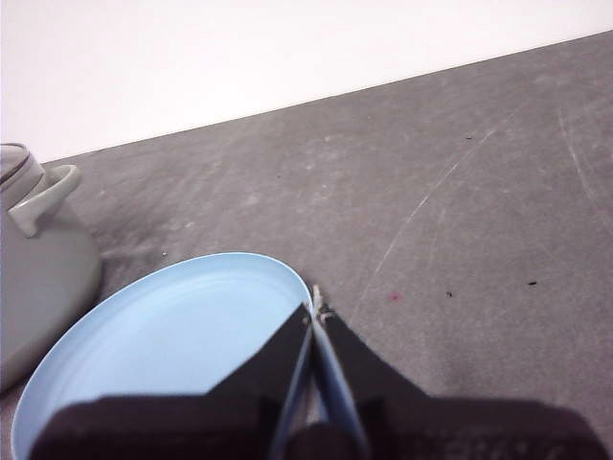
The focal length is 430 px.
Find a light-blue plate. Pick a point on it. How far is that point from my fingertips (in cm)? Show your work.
Where the fingertips would meet: at (313, 312), depth ≈ 13.4 cm
Light-blue plate: at (177, 330), depth ≈ 33.0 cm
Forward = object depth - fingertip depth = 33.0 - 13.4 = 19.6 cm
Right of the fingertips ≈ -10.4 cm
Down from the fingertips ≈ 5.2 cm
Distance = sqrt(forward^2 + right^2 + down^2) = sqrt(19.6^2 + (-10.4)^2 + 5.2^2) = 22.8 cm
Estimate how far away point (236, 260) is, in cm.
35.9
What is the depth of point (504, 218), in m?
0.348
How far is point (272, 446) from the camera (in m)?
0.068
